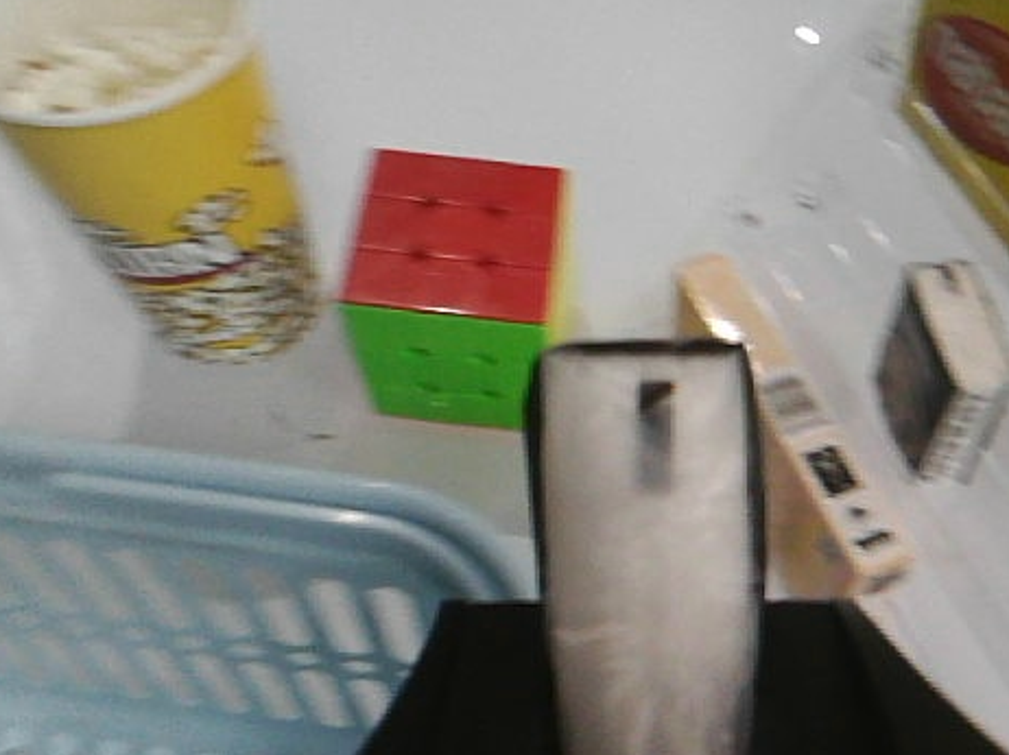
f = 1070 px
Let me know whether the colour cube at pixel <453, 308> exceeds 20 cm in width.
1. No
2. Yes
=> 1. No
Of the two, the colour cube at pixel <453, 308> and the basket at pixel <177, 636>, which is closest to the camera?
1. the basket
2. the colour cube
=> 1. the basket
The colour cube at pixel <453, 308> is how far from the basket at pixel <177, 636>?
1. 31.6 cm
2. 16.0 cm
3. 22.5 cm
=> 2. 16.0 cm
